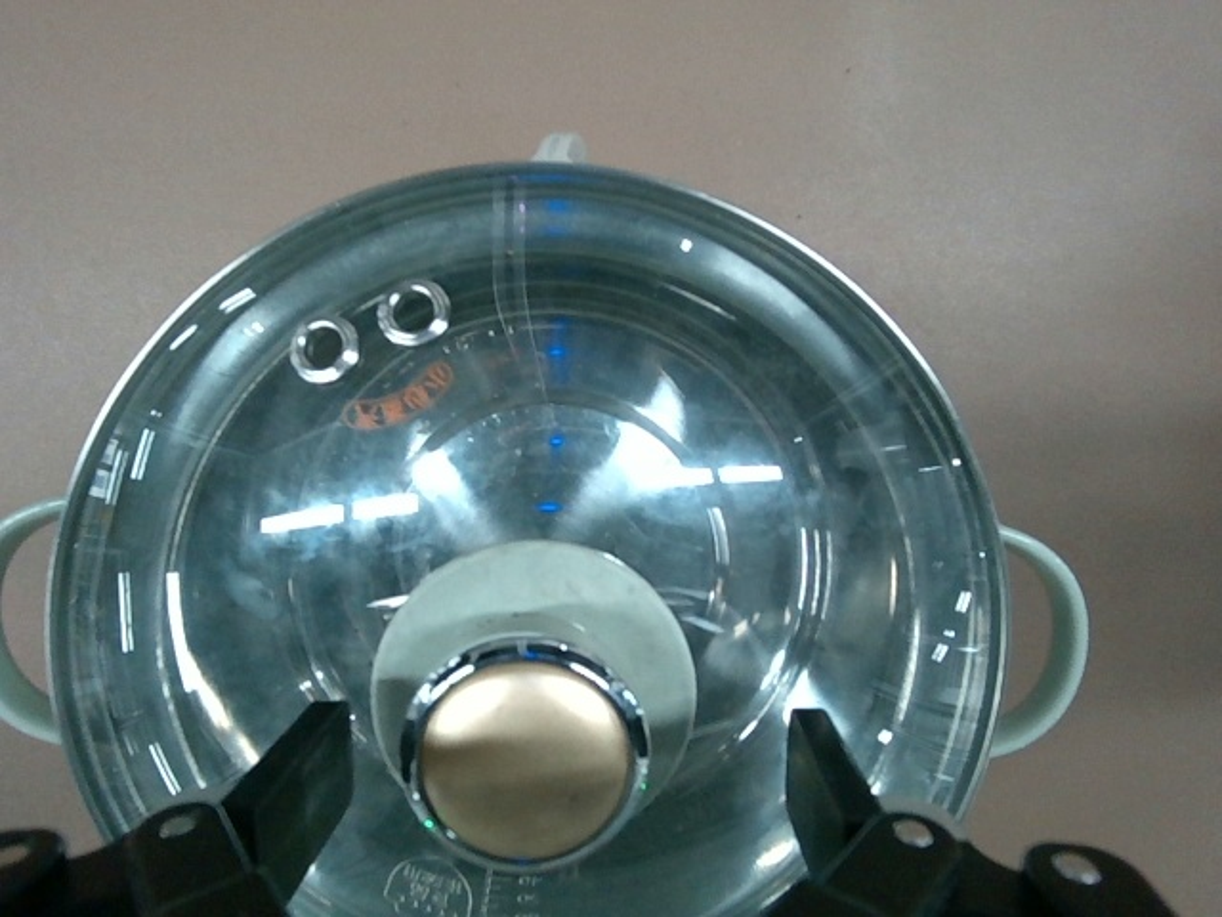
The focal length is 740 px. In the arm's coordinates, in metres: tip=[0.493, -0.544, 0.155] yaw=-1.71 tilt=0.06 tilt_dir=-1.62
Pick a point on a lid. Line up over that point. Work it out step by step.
Lid: pixel (573, 440)
Spot straight below the gripper: (570, 746)
Error right in the image ≈ 0.003 m
Error up in the image ≈ 0.068 m
Image right, in the arm's axes = (cos(yaw), sin(yaw)) = (cos(-1.71), sin(-1.71)) = (-0.139, -0.990)
Image up, in the arm's axes = (-sin(yaw), cos(yaw)) = (0.990, -0.139)
Move = error right × image right + error up × image up = 0.003 × (-0.139, -0.990) + 0.068 × (0.990, -0.139) = (0.067, -0.012) m
Goal = tip + move = (0.493, -0.544) + (0.067, -0.012) = (0.560, -0.556) m
Distance to move = √(0.067² + (-0.012)²) = 0.068 m
Lined up before moving (within 0.02 m)? 0.068 ≥ 0.02, so no
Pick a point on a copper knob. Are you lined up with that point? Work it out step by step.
Copper knob: pixel (527, 768)
Spot straight below the gripper: (570, 746)
Error right in the image ≈ -0.007 m
Error up in the image ≈ 0.011 m (measured parallel to the ground, though from here the point appears below the landing spot)
Image right, in the arm's axes = (cos(yaw), sin(yaw)) = (cos(-1.71), sin(-1.71)) = (-0.139, -0.990)
Image up, in the arm's axes = (-sin(yaw), cos(yaw)) = (0.990, -0.139)
Move = error right × image right + error up × image up = -0.007 × (-0.139, -0.990) + 0.011 × (0.990, -0.139) = (0.012, 0.005) m
Goal = tip + move = (0.493, -0.544) + (0.012, 0.005) = (0.505, -0.539) m
Distance to move = √(0.012² + 0.005²) = 0.013 m
Lined up (within 0.02 m)? 0.013 < 0.02, so yes
